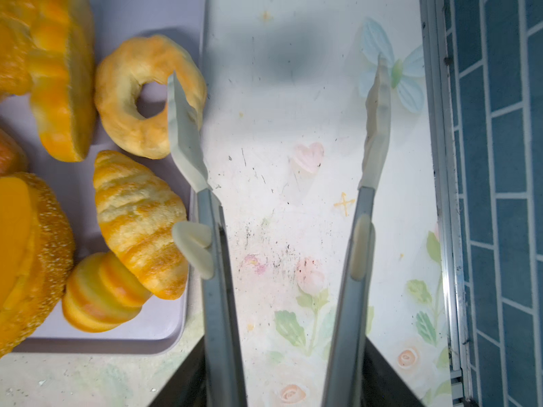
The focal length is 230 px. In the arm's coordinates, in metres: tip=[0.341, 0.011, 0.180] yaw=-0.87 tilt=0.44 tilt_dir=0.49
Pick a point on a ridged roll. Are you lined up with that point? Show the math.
Ridged roll: at (99, 299)
Where the gripper would land: (262, 254)
Error right in the picture: about -0.144 m
Error up in the picture: about -0.023 m
Picture right, in the arm's axes = (cos(yaw), sin(yaw)) = (cos(-0.87), sin(-0.87)) = (0.645, -0.764)
Picture up, in the arm's axes = (-sin(yaw), cos(yaw)) = (0.764, 0.645)
Move = error right * picture right + error up * picture up = -0.144 * (0.645, -0.764) + (-0.023) * (0.764, 0.645) = (-0.110, 0.095) m
New position = tip + move = (0.341, 0.011) + (-0.110, 0.095) = (0.231, 0.106) m
Length of the move = sqrt((-0.110)^2 + 0.095^2) = 0.145 m
Lined up (within 0.02 m)? 0.145 >= 0.02, so no
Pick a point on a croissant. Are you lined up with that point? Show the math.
Croissant: at (138, 218)
Where the gripper would land: (262, 254)
Error right in the picture: about -0.104 m
Error up in the picture: about 0.044 m
Picture right, in the arm's axes = (cos(yaw), sin(yaw)) = (cos(-0.87), sin(-0.87)) = (0.645, -0.764)
Picture up, in the arm's axes = (-sin(yaw), cos(yaw)) = (0.764, 0.645)
Move = error right * picture right + error up * picture up = -0.104 * (0.645, -0.764) + 0.044 * (0.764, 0.645) = (-0.033, 0.108) m
New position = tip + move = (0.341, 0.011) + (-0.033, 0.108) = (0.308, 0.119) m
Length of the move = sqrt((-0.033)^2 + 0.108^2) = 0.113 m
Lined up (within 0.02 m)? 0.113 >= 0.02, so no
